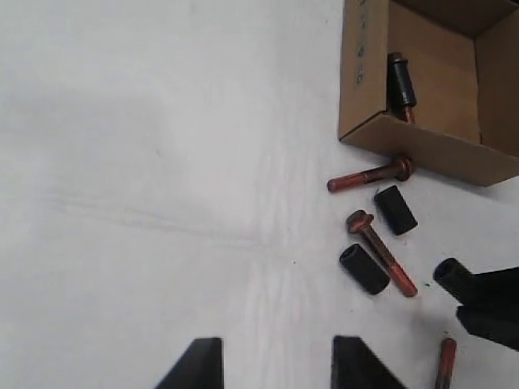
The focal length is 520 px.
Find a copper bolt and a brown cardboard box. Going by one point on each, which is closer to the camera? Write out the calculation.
Copper bolt: at (359, 221), depth ≈ 36.0 cm
Brown cardboard box: at (466, 47), depth ≈ 48.2 cm
Depths: 36.0 < 48.2
Answer: copper bolt
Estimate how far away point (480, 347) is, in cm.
40.3
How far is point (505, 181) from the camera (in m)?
0.466
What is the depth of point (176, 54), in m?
0.345
